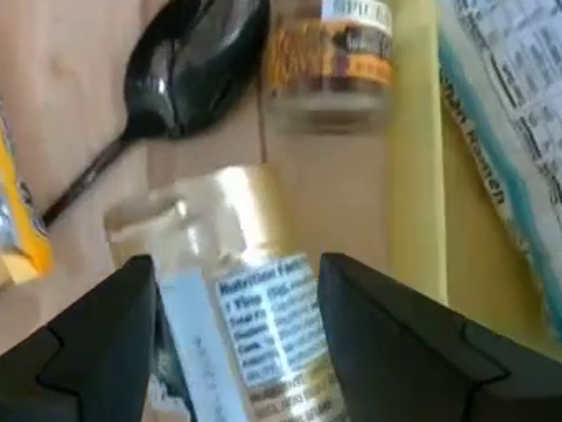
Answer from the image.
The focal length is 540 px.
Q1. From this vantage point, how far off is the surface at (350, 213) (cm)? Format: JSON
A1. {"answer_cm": 20.5}

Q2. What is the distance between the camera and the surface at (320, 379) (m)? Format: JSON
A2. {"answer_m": 0.146}

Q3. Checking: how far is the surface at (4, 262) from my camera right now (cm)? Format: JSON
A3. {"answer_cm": 15.9}

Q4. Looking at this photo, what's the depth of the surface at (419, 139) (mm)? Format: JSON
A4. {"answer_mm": 157}

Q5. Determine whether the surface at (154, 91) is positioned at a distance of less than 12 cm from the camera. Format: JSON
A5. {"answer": false}

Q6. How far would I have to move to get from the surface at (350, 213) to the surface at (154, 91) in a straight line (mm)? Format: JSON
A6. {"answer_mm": 85}

